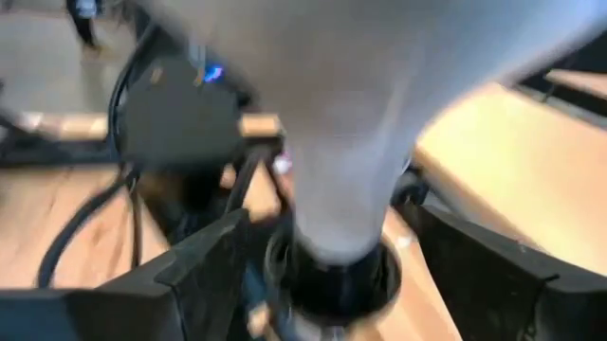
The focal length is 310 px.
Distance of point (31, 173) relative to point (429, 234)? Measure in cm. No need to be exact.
about 59 cm
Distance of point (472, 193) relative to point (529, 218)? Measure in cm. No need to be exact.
about 9 cm
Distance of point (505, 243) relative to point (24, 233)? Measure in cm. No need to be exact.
about 50 cm
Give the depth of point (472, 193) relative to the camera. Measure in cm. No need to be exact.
about 50 cm
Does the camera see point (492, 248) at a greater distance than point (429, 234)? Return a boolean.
false
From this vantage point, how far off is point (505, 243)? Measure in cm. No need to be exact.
about 8 cm
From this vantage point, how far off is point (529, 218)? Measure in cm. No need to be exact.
about 47 cm
